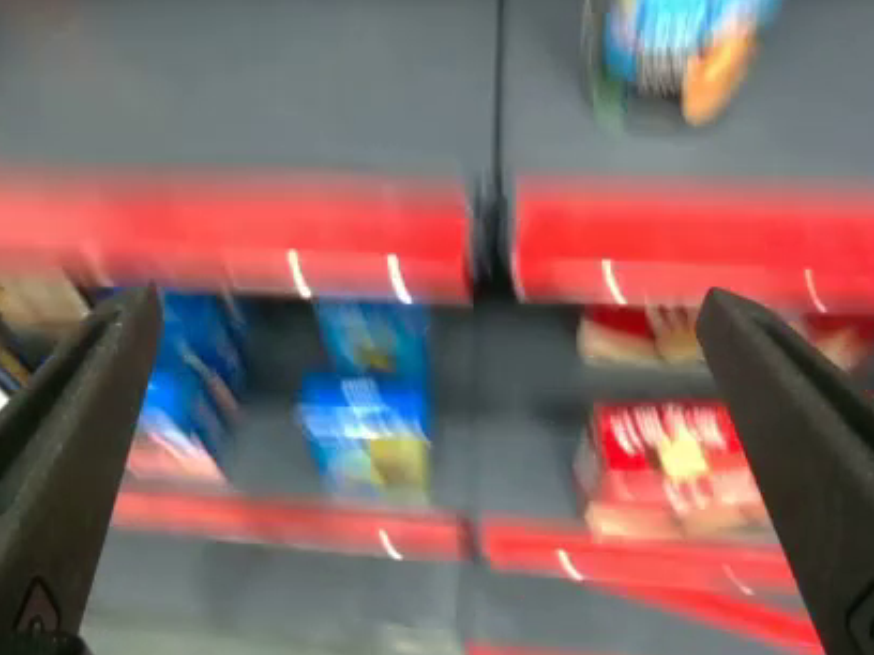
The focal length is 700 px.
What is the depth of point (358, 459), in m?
0.619
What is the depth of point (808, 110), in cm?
30.2
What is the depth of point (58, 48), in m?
0.380
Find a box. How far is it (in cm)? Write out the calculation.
Position in the image: (367, 424)
Edges: (307, 436), (427, 442)
Size in the image = √((427 - 307)² + (442 - 436)²) = 120 px
Actual size ≈ 10.0 cm
Depth = focal length × actual size / size in the image = 700 × 10.0 / 120 = 58.3 cm
